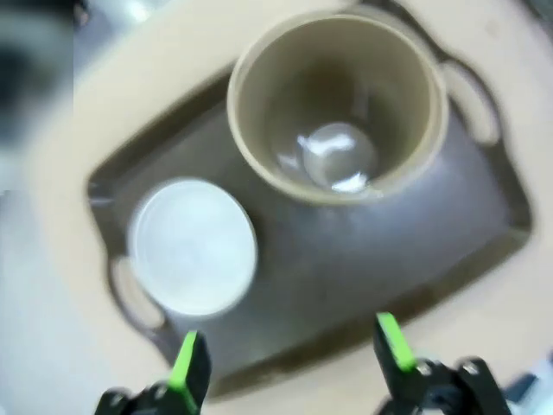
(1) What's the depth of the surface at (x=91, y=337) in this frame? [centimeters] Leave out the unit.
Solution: 32.0
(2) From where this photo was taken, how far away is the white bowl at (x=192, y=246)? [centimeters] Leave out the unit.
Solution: 28.7
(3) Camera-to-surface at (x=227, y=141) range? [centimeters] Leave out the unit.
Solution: 29.1
